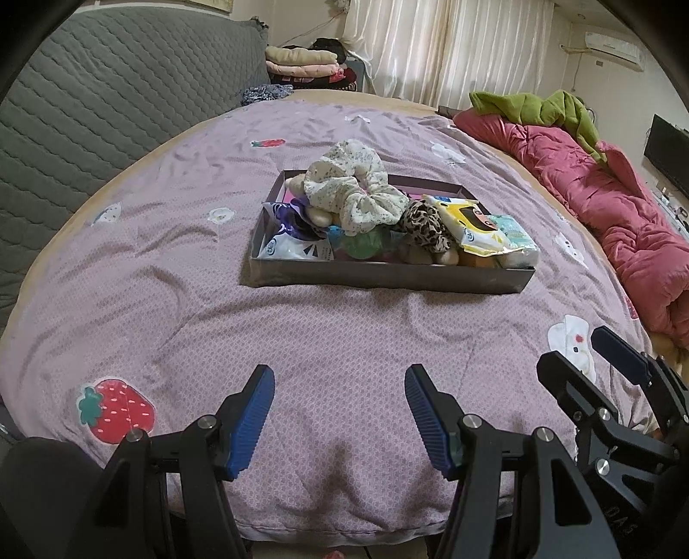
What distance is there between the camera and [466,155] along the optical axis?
58.0 cm

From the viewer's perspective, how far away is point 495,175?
52.6cm

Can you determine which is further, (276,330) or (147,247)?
(147,247)

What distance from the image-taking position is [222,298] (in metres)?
0.21

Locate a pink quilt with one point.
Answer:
(603, 201)

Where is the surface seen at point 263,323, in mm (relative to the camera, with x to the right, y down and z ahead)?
(-64, 18, 207)

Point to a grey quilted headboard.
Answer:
(86, 115)

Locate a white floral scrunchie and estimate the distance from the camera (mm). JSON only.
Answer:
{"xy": [349, 184], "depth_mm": 200}

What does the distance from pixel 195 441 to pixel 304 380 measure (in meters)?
0.12

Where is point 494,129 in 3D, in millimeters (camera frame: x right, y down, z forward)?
(604, -680, 752)

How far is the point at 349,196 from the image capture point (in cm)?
20.1

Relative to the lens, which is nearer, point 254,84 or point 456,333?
point 456,333

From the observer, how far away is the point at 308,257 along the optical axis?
9.06 inches

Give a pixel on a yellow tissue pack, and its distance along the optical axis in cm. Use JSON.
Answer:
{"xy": [478, 226], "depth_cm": 23.2}

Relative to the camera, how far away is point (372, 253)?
248mm

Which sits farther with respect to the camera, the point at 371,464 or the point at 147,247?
the point at 147,247

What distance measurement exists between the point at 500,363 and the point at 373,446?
0.14 meters

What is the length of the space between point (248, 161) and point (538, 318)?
51.3 centimetres

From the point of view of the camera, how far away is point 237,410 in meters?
0.08

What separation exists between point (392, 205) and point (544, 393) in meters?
0.22

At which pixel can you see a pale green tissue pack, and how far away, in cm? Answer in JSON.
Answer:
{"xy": [516, 240], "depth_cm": 23.2}

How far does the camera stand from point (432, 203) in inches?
10.24

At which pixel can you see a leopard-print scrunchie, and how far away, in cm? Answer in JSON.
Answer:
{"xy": [426, 226], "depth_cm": 19.9}
